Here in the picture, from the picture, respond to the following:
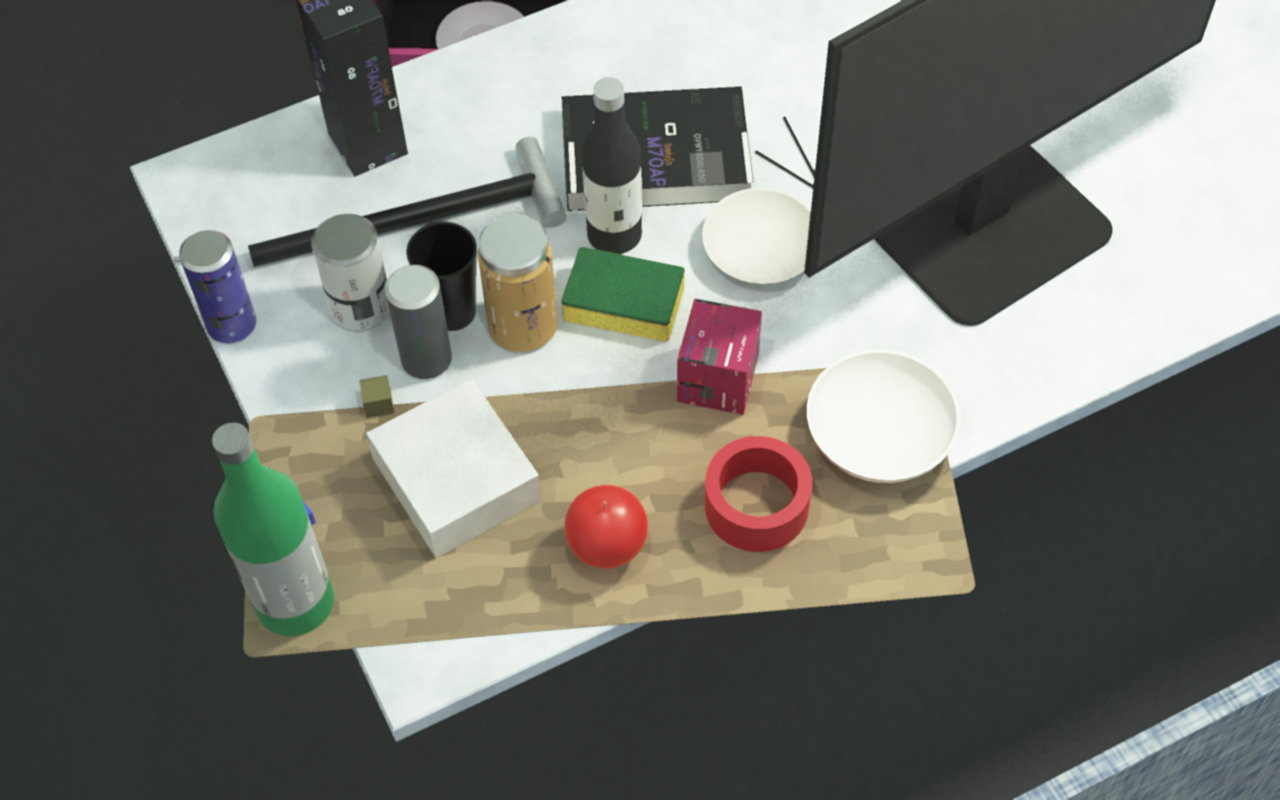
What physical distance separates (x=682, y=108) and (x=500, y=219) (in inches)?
12.79

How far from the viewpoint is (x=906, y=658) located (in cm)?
242.3

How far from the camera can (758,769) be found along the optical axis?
7.691 feet

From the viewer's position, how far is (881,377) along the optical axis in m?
1.864

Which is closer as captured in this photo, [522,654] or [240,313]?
[522,654]

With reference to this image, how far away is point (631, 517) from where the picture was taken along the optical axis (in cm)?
172.3

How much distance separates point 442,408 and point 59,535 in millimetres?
968

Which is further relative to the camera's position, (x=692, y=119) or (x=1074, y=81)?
(x=692, y=119)

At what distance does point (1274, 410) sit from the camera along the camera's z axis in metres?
2.618

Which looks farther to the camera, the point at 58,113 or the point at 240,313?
the point at 58,113

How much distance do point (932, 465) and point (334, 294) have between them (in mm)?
625

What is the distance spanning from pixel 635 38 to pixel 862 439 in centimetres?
59.4

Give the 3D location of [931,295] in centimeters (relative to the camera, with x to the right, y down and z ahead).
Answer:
(30.6, -11.0, 192.7)

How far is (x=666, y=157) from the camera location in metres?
2.000

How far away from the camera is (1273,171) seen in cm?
201.9

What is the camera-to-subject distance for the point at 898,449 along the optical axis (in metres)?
1.831

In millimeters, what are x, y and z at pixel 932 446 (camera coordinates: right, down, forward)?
(290, 46, 1823)

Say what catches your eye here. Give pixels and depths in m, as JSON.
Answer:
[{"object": "monitor", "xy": [971, 129], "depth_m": 1.766}]
